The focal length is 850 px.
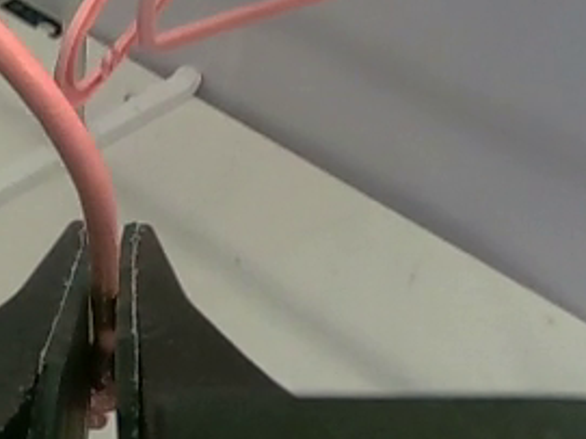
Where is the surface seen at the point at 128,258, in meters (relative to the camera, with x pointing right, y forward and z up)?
(-0.024, 0.120, -0.006)

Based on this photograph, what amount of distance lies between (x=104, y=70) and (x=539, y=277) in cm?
52.3

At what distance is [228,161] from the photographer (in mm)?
951

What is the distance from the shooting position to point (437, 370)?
814 millimetres

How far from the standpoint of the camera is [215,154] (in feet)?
3.135

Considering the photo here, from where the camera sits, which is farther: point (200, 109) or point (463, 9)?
point (200, 109)

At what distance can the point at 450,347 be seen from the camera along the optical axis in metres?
0.833

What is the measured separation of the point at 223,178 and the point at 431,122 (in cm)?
22.7

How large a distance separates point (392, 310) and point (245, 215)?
0.177m

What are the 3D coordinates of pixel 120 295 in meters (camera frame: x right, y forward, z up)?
(-0.022, 0.109, -0.010)

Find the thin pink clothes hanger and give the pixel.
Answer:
[22,76]

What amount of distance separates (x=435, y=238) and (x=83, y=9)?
0.534 metres

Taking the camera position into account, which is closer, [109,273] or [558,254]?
[109,273]

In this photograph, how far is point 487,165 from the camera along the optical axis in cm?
85.8

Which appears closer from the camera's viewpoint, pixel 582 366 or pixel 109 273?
pixel 109 273

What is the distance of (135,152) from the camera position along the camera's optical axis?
0.934m

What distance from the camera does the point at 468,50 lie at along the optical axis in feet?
2.621

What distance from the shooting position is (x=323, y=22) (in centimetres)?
87.0
